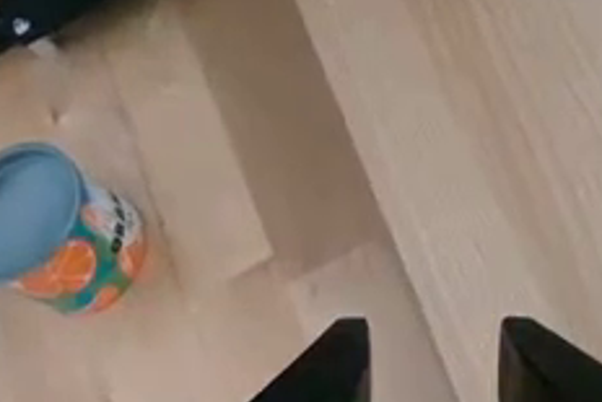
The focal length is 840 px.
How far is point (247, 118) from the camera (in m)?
0.410
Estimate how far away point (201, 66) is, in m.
0.429
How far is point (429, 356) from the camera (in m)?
0.343
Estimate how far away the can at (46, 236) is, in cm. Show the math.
Real span ≈ 5.3 cm
Edge pixels: (9, 286), (87, 182)
Span in the image = sqrt((87 - 9)^2 + (286 - 182)^2) = 130 px
Depth = focal length * real span / span in the image = 840 * 5.3 / 130 = 34.2 cm
